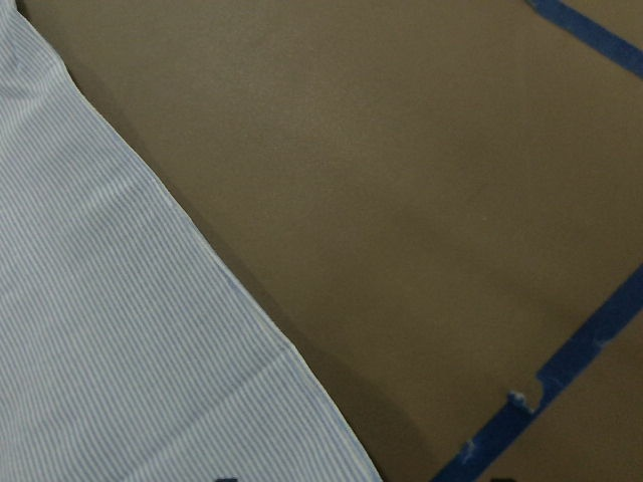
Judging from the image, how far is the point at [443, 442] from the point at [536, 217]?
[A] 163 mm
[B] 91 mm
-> B
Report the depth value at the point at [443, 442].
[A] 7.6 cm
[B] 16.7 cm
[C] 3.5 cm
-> B
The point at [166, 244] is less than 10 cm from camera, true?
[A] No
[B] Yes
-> A
